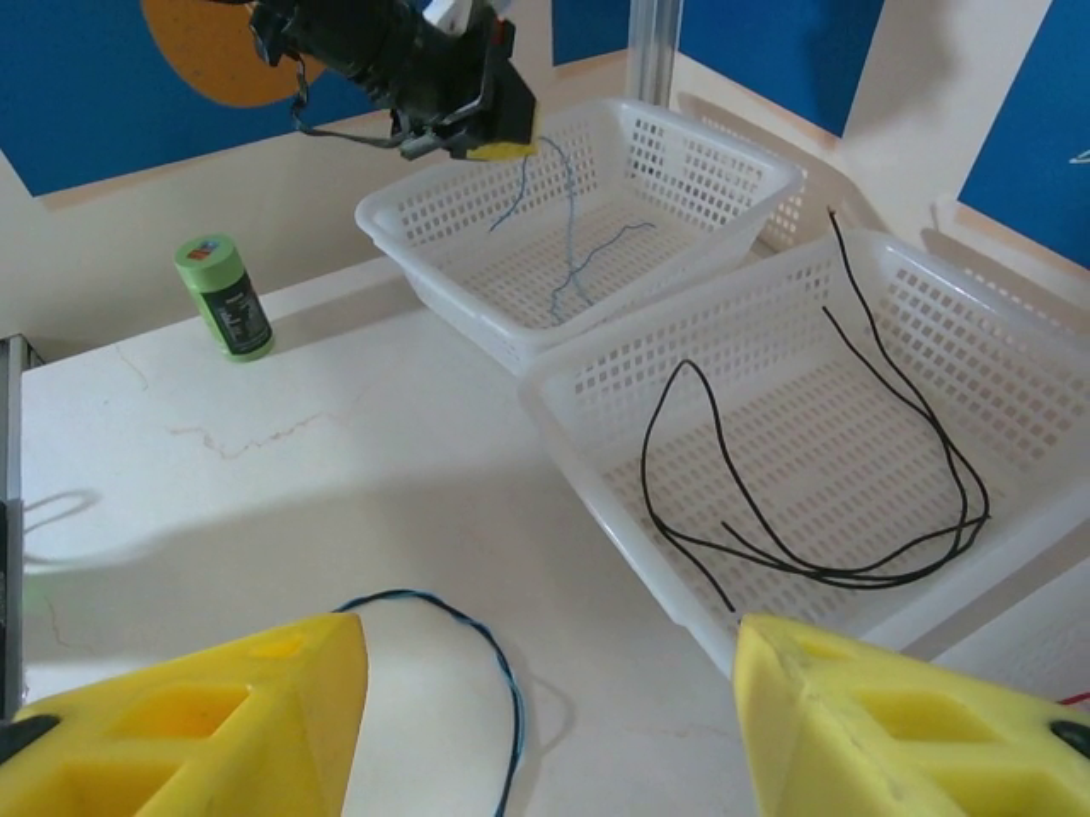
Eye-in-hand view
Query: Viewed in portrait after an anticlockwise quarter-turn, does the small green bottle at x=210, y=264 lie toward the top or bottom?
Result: bottom
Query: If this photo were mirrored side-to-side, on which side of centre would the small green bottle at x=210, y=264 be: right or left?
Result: right
